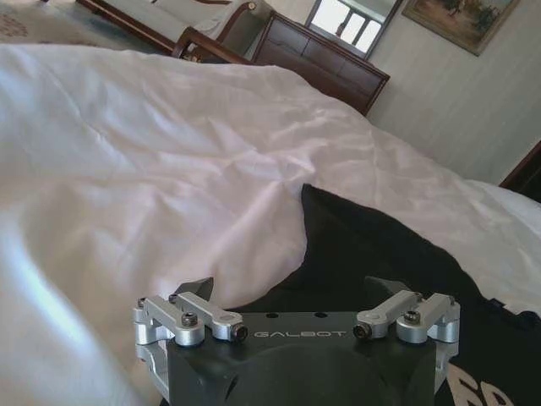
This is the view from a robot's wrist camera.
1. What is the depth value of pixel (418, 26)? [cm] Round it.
approximately 299 centimeters
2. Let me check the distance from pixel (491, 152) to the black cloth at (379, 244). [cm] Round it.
approximately 353 centimeters
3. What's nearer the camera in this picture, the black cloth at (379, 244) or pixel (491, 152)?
the black cloth at (379, 244)
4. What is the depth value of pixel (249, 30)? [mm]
approximately 2868 millimeters
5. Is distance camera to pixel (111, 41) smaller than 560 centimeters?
yes
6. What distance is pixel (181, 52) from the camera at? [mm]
approximately 1586 millimeters
